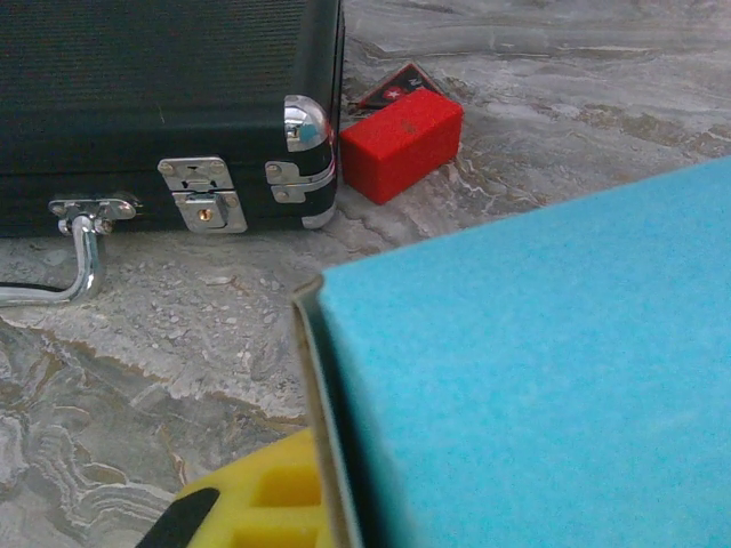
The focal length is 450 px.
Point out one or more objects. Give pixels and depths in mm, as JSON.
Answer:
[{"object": "paper box", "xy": [537, 377], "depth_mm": 60}]

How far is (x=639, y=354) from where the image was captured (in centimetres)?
6.0

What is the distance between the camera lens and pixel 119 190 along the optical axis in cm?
18.5

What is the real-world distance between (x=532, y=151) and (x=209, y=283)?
0.609 feet

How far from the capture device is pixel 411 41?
0.34 meters

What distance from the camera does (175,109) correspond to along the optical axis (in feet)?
0.56

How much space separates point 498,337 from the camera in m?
0.06

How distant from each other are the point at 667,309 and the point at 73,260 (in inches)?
9.26

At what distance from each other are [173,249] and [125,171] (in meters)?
0.05

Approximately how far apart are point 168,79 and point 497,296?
0.18m

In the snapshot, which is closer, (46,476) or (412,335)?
(412,335)

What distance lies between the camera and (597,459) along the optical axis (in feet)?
0.18

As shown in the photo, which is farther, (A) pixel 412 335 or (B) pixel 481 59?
(B) pixel 481 59

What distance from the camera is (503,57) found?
31.7 centimetres

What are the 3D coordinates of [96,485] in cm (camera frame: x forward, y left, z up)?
(14.8, 9.2, -7.1)

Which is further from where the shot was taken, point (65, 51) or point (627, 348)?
point (65, 51)

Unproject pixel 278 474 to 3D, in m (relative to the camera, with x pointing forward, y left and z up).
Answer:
(0.069, 0.014, -0.031)

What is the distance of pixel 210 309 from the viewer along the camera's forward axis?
0.19m
